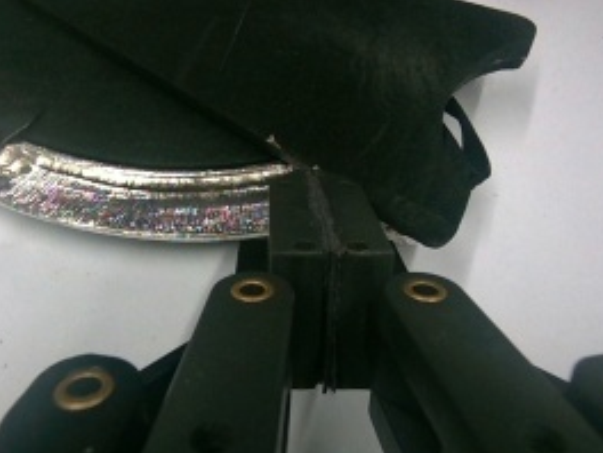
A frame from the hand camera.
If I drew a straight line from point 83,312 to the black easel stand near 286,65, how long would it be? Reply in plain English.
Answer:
The 3D distance between point 83,312 and the black easel stand near 286,65 comes to 6.9 centimetres.
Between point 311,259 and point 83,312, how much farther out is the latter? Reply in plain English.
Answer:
Point 83,312 sits deeper in the scene than point 311,259, by 2.8 centimetres.
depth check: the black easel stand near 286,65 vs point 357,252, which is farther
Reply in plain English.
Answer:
Between the black easel stand near 286,65 and point 357,252, the more distant from the lens is the black easel stand near 286,65.
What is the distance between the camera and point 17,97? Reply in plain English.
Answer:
The distance between the lens and point 17,97 is 10.7 centimetres.
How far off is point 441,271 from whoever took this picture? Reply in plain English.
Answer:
In camera coordinates, point 441,271 has a depth of 11.3 centimetres.
